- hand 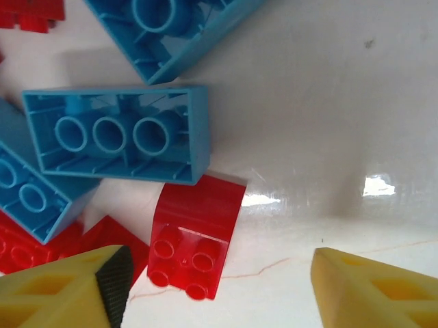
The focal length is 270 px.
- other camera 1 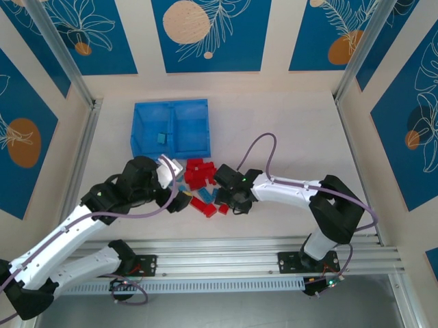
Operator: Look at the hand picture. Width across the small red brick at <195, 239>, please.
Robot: 31 millimeters
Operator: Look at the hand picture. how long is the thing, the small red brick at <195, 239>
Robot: 49 millimeters
